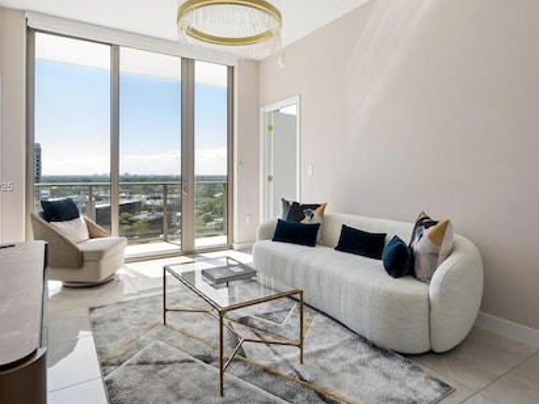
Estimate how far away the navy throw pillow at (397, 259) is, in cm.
254.1
